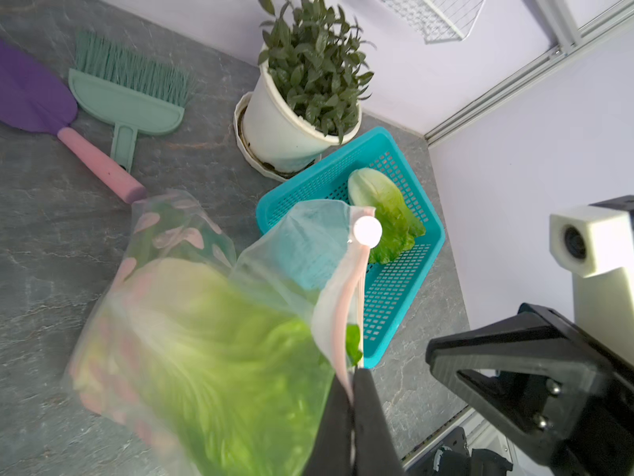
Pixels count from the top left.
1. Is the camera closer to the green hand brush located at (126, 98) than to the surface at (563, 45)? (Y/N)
Y
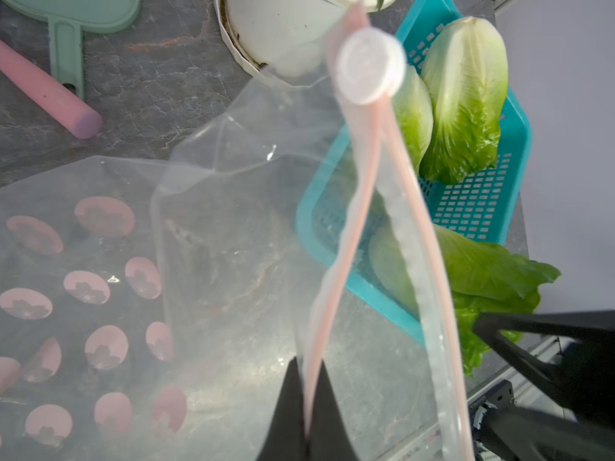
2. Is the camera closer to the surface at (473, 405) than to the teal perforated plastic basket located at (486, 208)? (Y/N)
N
